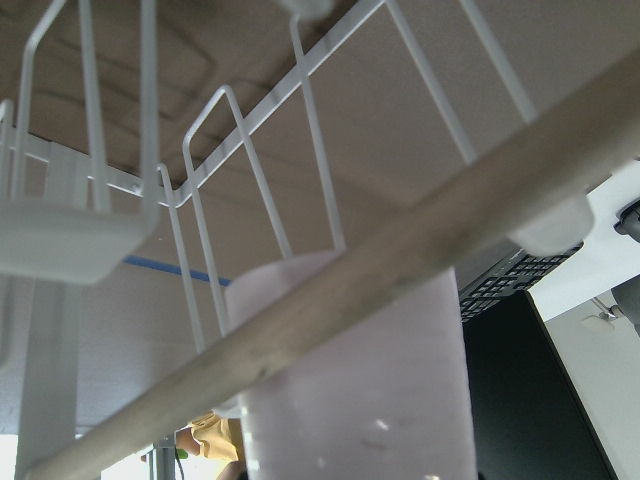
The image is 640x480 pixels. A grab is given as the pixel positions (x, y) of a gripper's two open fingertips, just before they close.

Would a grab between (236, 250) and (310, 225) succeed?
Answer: No

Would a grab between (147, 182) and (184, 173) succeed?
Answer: No

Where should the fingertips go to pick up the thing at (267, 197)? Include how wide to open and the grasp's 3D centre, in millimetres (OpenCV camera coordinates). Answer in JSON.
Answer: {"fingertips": [[179, 209], [276, 174]], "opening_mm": 60, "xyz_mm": [-54, -26, 264]}

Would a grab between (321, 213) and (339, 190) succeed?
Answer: No

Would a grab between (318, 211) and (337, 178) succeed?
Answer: No

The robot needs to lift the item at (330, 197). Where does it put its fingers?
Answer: [[301, 210], [358, 195]]

